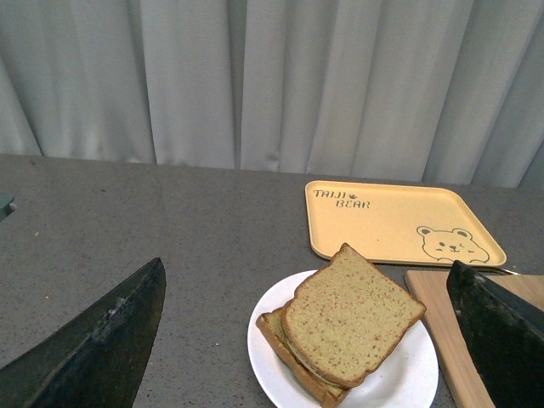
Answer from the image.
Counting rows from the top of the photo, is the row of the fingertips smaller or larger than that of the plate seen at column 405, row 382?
The row number is smaller for the fingertips.
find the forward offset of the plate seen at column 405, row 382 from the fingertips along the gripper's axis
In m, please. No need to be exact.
0.13 m from the fingertips.
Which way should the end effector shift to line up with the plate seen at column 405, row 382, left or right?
Right, judging by the image.
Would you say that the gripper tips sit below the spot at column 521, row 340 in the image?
No.
